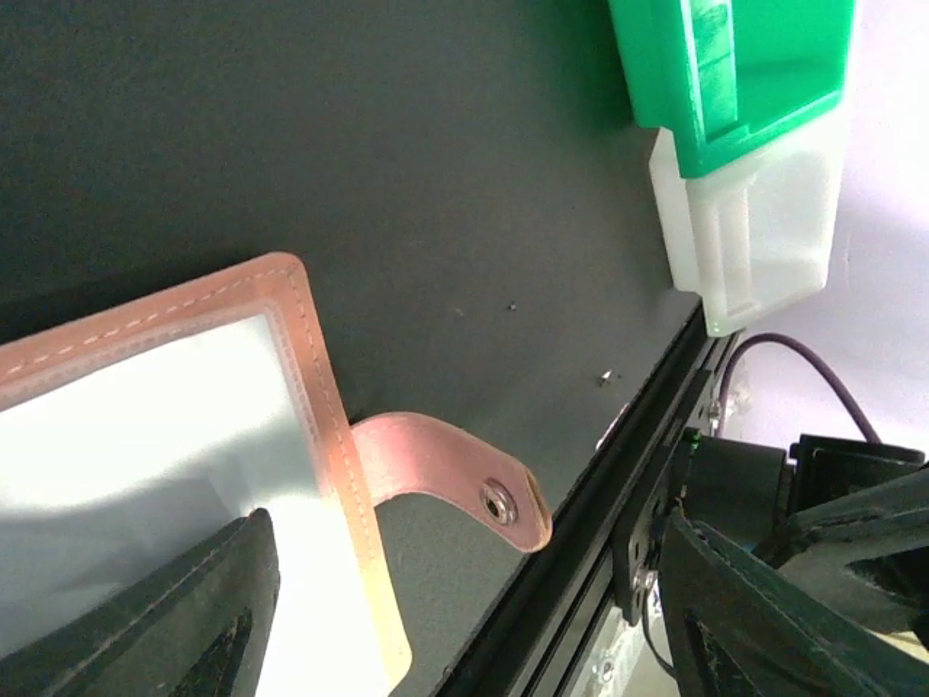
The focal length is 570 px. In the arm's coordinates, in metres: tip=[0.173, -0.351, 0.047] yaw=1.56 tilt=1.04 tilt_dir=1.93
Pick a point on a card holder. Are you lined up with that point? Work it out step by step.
Card holder: at (312, 378)
Spot straight below the gripper: (314, 502)
Error right in the picture: about -0.001 m
Error up in the picture: about 0.026 m
Picture right, in the arm's axes = (cos(yaw), sin(yaw)) = (cos(1.56), sin(1.56)) = (0.011, 1.000)
Picture up, in the arm's axes = (-sin(yaw), cos(yaw)) = (-1.000, 0.011)
Move = error right * picture right + error up * picture up = -0.001 * (0.011, 1.000) + 0.026 * (-1.000, 0.011) = (-0.026, -0.001) m
Goal = tip + move = (0.173, -0.351) + (-0.026, -0.001) = (0.147, -0.352) m
Length of the move = sqrt((-0.026)^2 + (-0.001)^2) = 0.026 m
Lined up (within 0.02 m)? 0.026 >= 0.02, so no
